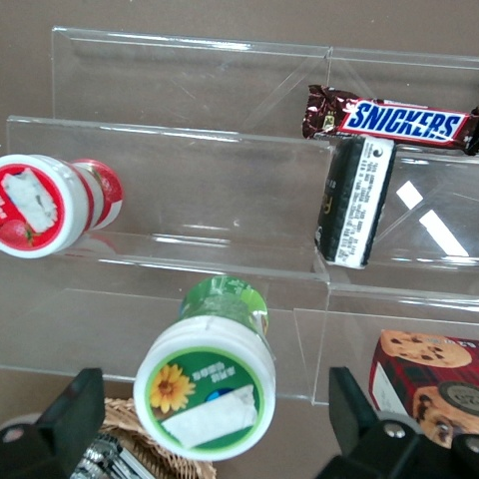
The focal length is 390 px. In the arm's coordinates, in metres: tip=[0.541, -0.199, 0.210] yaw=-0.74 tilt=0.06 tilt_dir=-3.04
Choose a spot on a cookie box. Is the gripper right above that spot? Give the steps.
Cookie box: pixel (462, 388)
Going straight down, the gripper lands at: (218, 372)
Offset right in the picture: about 0.106 m
Offset up in the picture: about -0.018 m
Picture right, in the arm's axes = (cos(yaw), sin(yaw)) = (cos(-0.74), sin(-0.74)) = (0.738, -0.674)
Picture up, in the arm's axes = (-sin(yaw), cos(yaw)) = (0.674, 0.738)
Move = offset right * picture right + offset up * picture up = 0.106 * (0.738, -0.674) + (-0.018) * (0.674, 0.738) = (0.066, -0.085) m
New position = tip + move = (0.541, -0.199) + (0.066, -0.085) = (0.607, -0.284) m
Length of the move = sqrt(0.066^2 + (-0.085)^2) = 0.108 m
Lined up (within 0.02 m)? 0.108 >= 0.02, so no
